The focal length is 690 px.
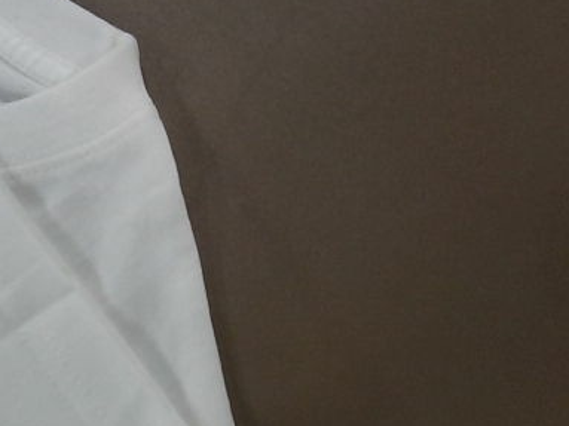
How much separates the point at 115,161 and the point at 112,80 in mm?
26

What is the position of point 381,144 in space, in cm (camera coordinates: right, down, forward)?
(3.0, -2.1, 22.0)

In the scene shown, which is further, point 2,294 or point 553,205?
point 553,205

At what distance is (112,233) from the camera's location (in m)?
0.206

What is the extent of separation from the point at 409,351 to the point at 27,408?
0.114 metres

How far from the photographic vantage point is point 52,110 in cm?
21.1

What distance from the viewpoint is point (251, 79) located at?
220 mm

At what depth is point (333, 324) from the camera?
0.209 meters

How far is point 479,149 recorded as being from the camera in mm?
222

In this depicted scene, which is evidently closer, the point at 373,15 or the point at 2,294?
the point at 2,294

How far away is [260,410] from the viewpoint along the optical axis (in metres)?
0.203

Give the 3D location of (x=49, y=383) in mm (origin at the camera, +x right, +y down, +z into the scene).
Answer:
(-69, 50, 196)

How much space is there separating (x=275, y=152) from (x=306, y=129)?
0.012 meters

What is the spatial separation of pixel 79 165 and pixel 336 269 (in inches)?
3.38

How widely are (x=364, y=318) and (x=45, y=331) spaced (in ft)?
0.314

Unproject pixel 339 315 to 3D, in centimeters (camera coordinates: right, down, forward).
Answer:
(1.6, 3.1, 20.9)

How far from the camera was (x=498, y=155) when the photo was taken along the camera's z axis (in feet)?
0.730

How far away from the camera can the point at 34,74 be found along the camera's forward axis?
0.699 ft

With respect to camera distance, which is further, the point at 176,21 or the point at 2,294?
the point at 176,21

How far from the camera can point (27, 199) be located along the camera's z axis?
20.7 cm

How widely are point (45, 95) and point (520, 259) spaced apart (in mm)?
156
